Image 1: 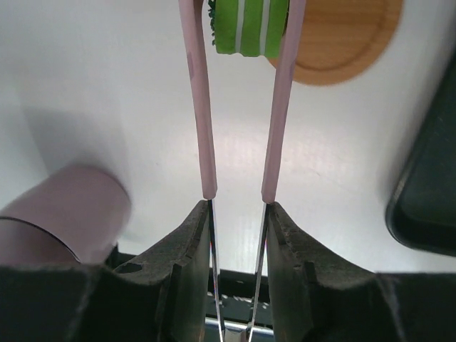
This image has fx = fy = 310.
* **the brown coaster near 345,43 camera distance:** 19 cm.
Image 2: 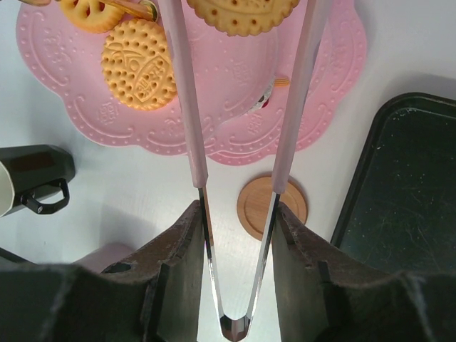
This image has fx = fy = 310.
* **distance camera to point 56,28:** 18 cm.
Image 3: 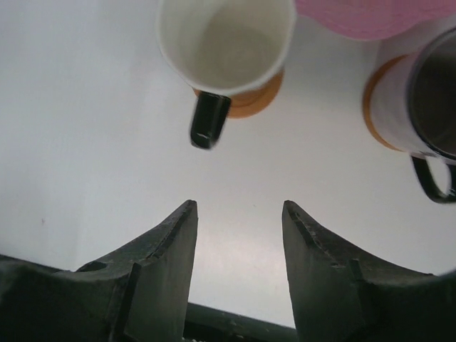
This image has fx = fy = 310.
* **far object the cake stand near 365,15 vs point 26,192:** Point 26,192.
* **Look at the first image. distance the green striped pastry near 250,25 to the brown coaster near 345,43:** 11 cm.
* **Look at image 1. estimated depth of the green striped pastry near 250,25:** 11 cm.
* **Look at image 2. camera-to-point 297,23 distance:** 31 cm.
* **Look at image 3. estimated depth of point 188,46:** 22 cm.
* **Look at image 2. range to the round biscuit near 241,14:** 11 cm.
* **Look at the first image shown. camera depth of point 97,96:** 25 cm.
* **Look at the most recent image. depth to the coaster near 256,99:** 29 cm.
